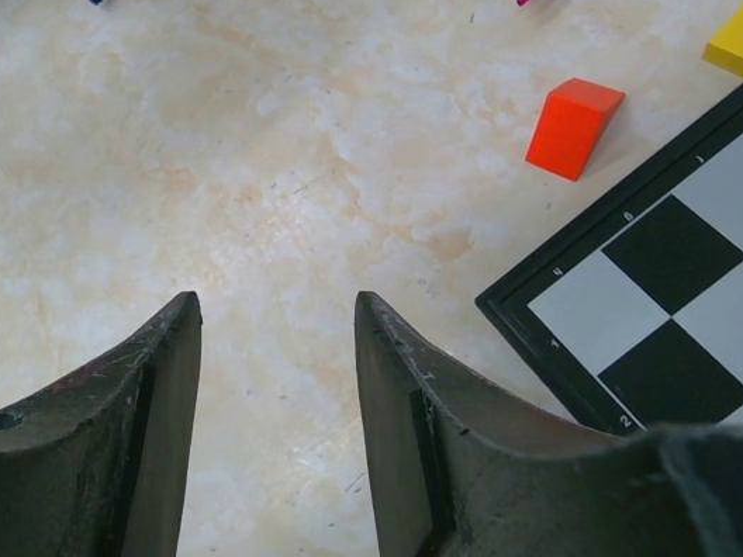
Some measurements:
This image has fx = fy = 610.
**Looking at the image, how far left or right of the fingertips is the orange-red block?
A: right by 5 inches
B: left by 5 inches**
A

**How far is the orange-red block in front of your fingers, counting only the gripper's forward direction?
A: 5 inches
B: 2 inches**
A

